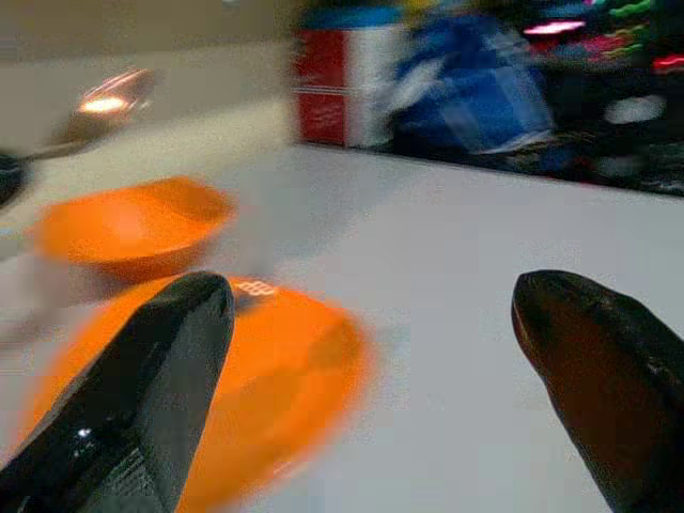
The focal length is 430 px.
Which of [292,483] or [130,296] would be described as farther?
[130,296]

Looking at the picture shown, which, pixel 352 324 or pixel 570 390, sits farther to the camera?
pixel 352 324

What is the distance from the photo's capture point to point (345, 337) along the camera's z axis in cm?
31.5

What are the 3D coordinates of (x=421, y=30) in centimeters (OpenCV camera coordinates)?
(15.0, -41.4, 80.2)

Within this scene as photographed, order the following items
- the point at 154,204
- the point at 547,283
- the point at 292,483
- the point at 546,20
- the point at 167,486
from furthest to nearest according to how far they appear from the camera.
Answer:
the point at 546,20, the point at 154,204, the point at 292,483, the point at 547,283, the point at 167,486

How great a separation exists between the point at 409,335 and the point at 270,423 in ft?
0.408

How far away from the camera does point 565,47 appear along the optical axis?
1.000 meters

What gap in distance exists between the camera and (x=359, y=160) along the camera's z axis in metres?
0.747

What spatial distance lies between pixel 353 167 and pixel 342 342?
1.517 ft

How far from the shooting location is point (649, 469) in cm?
6.4

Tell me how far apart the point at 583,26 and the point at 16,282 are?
1.179 meters

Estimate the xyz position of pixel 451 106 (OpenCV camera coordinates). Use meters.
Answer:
(0.196, -0.259, 0.765)

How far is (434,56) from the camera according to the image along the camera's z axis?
778mm

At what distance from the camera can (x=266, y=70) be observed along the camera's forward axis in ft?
2.637

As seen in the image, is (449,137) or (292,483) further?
(449,137)

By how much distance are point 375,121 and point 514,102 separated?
0.810 ft

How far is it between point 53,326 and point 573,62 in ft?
3.153

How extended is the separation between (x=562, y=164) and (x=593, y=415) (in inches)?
36.18

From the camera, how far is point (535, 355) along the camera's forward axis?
0.095 meters

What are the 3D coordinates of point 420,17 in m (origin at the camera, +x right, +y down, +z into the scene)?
(0.153, -0.451, 0.827)

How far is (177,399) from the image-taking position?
7.0 centimetres

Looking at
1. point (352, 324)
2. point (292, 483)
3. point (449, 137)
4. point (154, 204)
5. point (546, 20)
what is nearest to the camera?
point (292, 483)

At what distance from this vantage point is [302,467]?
0.234m
